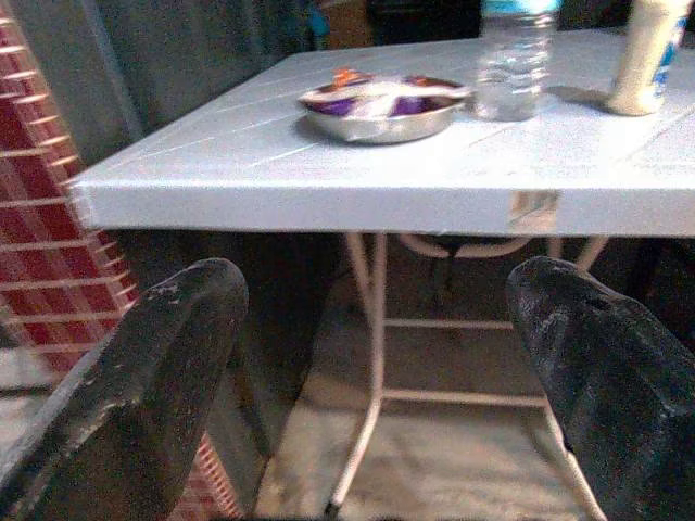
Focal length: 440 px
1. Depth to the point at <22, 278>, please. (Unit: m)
That's 0.481 m.
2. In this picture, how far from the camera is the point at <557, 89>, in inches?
Roughly 19.9 in from the viewpoint.
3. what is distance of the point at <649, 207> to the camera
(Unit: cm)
The camera is 30.5 cm from the point at <649, 207>.
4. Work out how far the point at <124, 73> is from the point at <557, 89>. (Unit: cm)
roughly 47.8 cm
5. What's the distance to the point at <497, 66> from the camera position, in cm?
Approximately 40.9 cm.
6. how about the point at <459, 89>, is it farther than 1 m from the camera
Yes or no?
No
